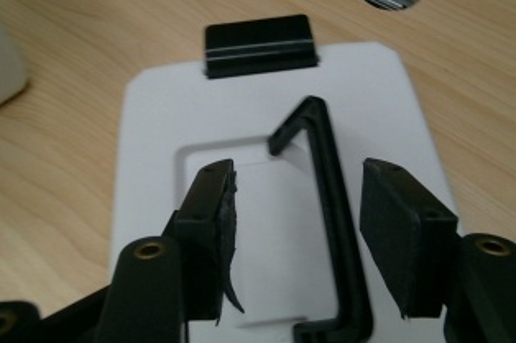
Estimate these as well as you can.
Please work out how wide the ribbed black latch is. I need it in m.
~0.034 m
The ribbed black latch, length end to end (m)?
~0.065 m
